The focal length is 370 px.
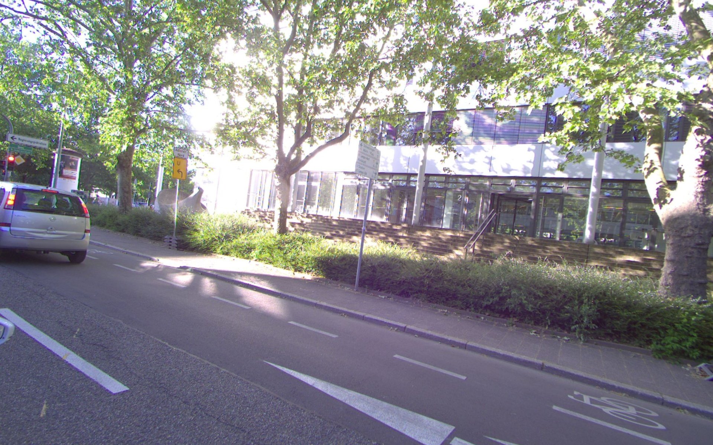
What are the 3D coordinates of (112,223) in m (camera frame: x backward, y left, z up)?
(-16.30, 10.93, 0.37)

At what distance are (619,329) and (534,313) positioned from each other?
1399 millimetres

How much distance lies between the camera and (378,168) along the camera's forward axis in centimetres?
929

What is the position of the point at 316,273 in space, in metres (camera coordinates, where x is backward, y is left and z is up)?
(-10.31, 1.17, -1.11)

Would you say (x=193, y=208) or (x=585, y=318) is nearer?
(x=585, y=318)

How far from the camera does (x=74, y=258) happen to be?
8509mm

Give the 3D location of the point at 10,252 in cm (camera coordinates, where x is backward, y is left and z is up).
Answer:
(-746, 709, -39)

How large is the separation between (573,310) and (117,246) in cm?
1343

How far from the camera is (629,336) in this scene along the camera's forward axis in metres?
6.60

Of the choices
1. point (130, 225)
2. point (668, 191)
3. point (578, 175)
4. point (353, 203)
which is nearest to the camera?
point (668, 191)

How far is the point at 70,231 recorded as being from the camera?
7925mm

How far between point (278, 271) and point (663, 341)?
8.87 metres

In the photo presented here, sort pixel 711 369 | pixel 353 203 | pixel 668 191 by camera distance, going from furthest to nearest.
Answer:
pixel 353 203 → pixel 668 191 → pixel 711 369

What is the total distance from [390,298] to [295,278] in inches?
111

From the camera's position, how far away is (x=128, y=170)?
56.0 ft

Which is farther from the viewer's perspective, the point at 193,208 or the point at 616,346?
the point at 193,208

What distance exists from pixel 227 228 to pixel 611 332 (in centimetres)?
1113

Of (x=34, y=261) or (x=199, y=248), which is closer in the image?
(x=34, y=261)

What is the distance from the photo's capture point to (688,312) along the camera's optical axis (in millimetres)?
6228

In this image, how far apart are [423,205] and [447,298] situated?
14.6 meters

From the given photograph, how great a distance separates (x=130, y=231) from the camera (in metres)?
15.3

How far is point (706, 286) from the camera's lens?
6.57 meters

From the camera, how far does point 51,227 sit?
300 inches
